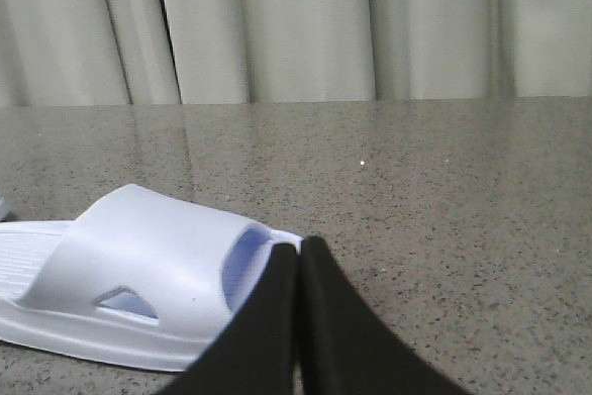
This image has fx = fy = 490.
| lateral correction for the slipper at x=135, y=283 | left |
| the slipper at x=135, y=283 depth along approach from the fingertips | 0.093 m |
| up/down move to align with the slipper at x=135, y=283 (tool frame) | down by 0.070 m |
